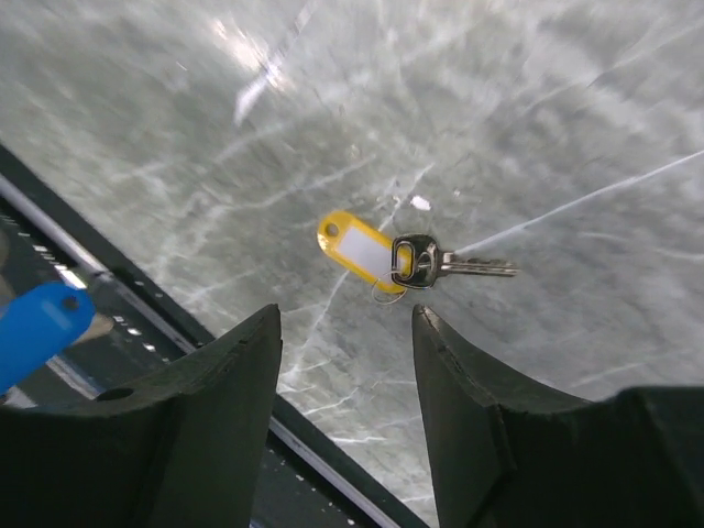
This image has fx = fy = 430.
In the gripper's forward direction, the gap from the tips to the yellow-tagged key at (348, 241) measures two inches.
